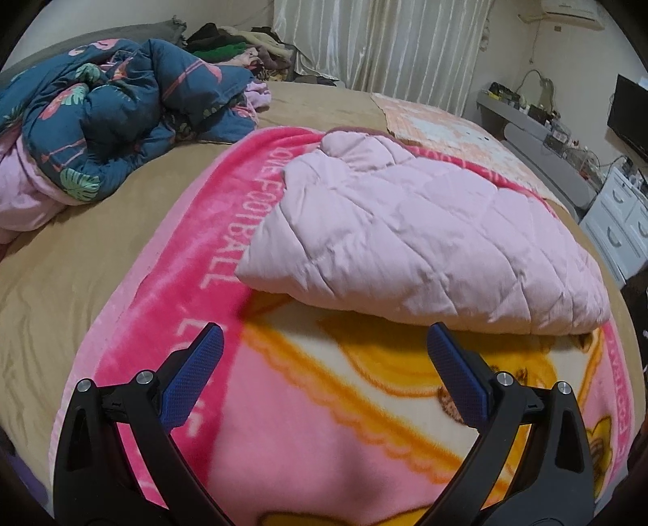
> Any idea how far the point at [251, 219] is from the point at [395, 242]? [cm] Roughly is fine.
23 centimeters
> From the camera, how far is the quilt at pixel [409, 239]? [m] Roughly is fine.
0.20 meters
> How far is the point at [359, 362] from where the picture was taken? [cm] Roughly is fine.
22 centimeters
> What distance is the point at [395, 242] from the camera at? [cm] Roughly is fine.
20 centimeters
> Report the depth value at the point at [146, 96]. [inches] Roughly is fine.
15 inches
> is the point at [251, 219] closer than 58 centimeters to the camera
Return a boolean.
true
